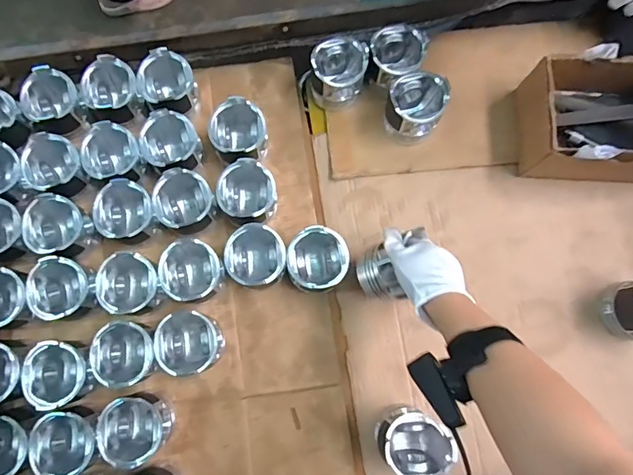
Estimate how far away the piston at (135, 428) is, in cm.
61.8
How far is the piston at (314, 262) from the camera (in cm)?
65.7
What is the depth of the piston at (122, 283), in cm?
65.2
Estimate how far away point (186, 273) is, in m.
0.619
